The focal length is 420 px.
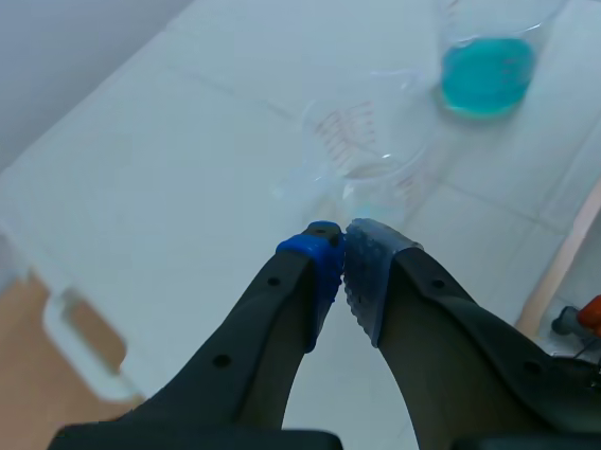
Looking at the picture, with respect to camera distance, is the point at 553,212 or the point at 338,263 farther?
the point at 553,212

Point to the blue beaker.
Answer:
[488,43]

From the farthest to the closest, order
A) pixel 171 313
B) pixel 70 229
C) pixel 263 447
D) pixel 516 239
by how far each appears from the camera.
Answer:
pixel 70 229
pixel 171 313
pixel 516 239
pixel 263 447

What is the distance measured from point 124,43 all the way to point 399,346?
745mm

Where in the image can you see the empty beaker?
[371,144]

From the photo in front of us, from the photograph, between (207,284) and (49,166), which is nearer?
(207,284)

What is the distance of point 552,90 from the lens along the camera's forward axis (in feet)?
1.191

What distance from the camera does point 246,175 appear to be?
408mm

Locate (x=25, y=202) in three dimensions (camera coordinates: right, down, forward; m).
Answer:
(-0.310, -0.025, 0.471)

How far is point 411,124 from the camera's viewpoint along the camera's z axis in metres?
0.387

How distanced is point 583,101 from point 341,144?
210 mm

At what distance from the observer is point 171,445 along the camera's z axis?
48mm

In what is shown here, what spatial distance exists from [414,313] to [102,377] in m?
0.329

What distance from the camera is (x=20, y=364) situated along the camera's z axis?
2.068ft

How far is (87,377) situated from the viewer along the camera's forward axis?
1.134 feet

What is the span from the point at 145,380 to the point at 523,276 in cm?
29.0

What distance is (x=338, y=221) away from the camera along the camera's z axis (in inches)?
13.84

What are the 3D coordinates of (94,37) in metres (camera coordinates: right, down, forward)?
(-0.320, -0.293, 0.649)

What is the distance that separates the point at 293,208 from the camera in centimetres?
37.2
